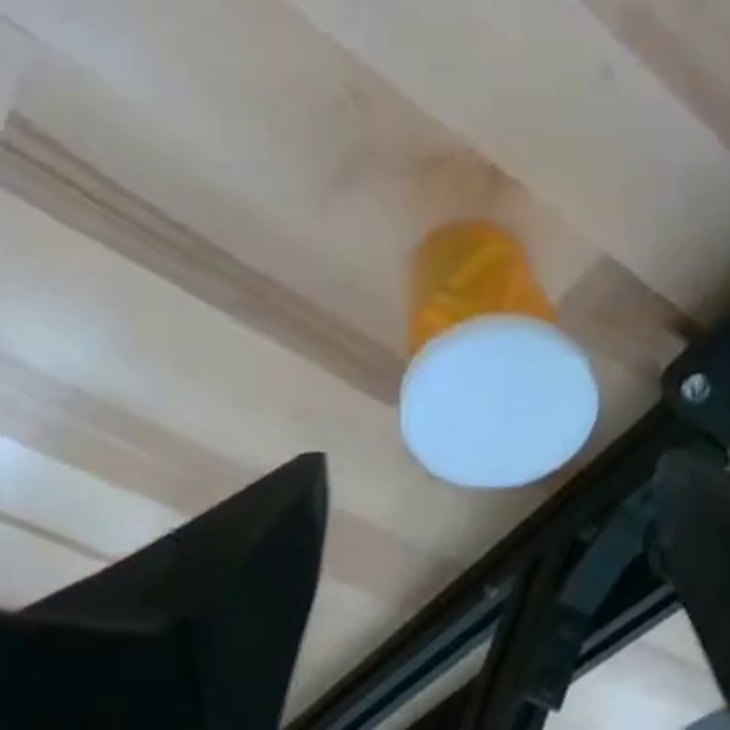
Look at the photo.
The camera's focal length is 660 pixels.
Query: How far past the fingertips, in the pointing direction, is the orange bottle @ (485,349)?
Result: 41 mm.
